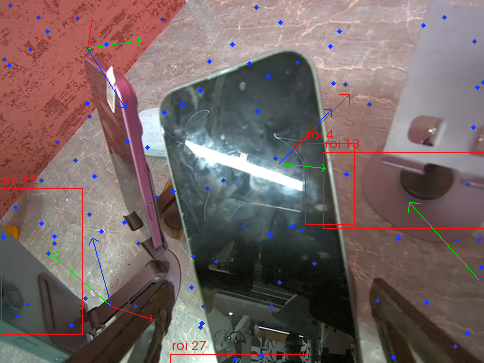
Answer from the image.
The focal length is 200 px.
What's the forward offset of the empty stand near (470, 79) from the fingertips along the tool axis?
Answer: The forward distance from the fingertips along the gripper's pointing direction to the empty stand near (470, 79) is 4.1 cm.
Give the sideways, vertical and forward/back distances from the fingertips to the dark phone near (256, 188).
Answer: To land the fingertips on the dark phone near (256, 188), translate the gripper 0.3 cm left, 4.6 cm up and 1.0 cm forward.
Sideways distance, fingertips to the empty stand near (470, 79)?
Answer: With respect to the gripper tips, the lateral displacement of the empty stand near (470, 79) is 9.6 cm right.
